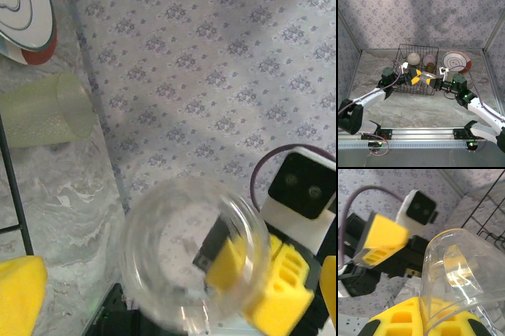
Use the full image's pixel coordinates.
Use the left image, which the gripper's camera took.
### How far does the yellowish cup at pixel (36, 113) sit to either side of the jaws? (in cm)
Left 15.7 centimetres.

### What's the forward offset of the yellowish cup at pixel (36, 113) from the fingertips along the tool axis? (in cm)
22.1 centimetres.

